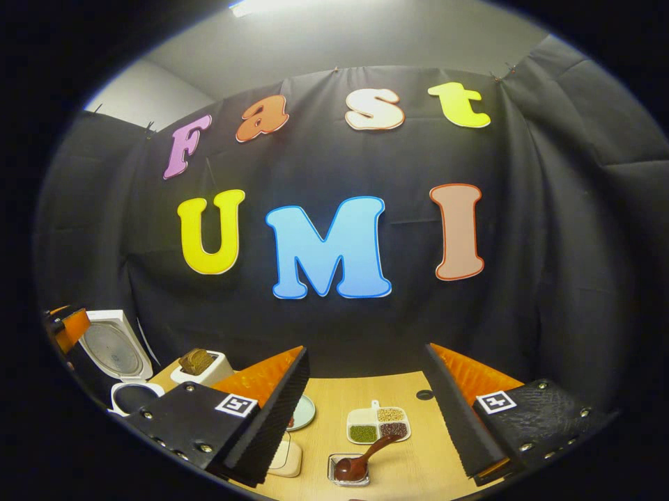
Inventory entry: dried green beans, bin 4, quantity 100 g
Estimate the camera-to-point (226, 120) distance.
66.1 cm
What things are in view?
Gripper fingers, letters, black cloth, table, plate, divided tray, brown spoon, small container, toaster-like item.
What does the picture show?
A fisheye view past two gripper fingers shows a wooden table with kitchen items, in front of black cloth with colourful letters on it.
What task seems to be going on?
It may be a scooping task with the spoon and the divided tray, but nothing is being held yet.
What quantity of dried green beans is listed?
The listed quantity is 100 g.
